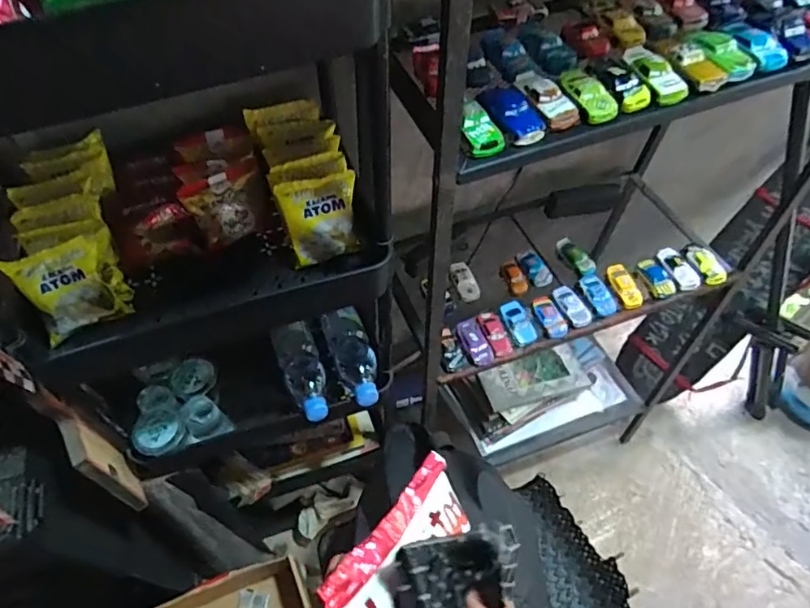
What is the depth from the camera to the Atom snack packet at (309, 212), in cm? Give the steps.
Edges: (307, 179), (324, 261)
True span across the line of sight ~ 9.9 cm
Span in the image = sqrt((324 - 307)**2 + (261 - 179)**2) = 84 px
Focal length ~ 520 px
Distance from the camera = focal length * true span / span in the image = 520 * 9.9 / 84 = 61.3 cm
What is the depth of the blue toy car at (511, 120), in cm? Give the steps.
Edges: (493, 87), (536, 143)
True span across the line of sight ~ 7.2 cm
Span in the image = sqrt((536 - 493)**2 + (143 - 87)**2) = 71 px
Distance from the camera = focal length * true span / span in the image = 520 * 7.2 / 71 = 52.7 cm
